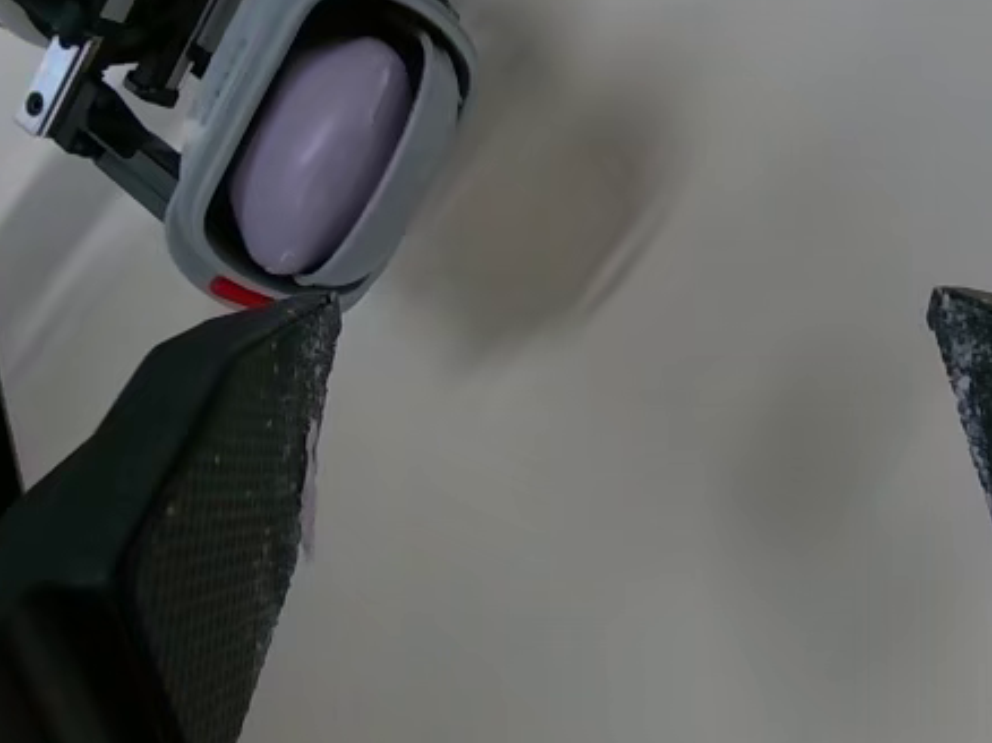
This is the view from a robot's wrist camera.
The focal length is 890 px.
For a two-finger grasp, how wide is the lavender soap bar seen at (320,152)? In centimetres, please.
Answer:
2.6 centimetres
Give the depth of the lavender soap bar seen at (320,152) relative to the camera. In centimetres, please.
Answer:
16.6 centimetres
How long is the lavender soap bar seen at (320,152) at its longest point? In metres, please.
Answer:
0.049 metres
